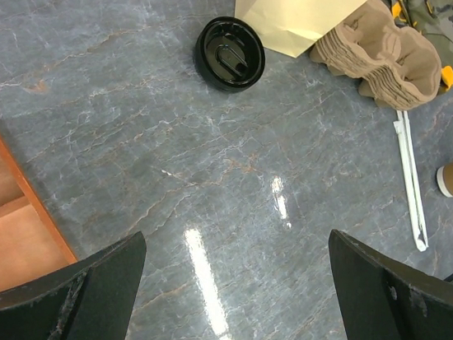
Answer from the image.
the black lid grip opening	0.086 m
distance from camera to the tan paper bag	0.413 m
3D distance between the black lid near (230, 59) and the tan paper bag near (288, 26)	0.086 m
